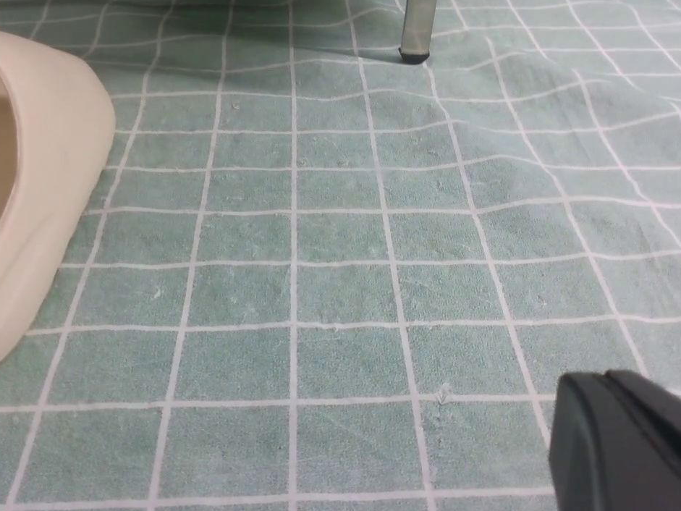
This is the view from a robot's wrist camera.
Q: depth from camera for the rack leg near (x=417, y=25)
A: In this image, the depth of the rack leg near (x=417, y=25) is roughly 45.8cm.
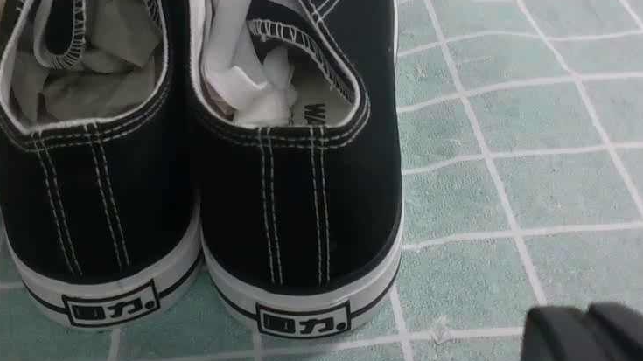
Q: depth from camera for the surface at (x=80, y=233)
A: In this image, the depth of the surface at (x=80, y=233) is roughly 22.1cm.
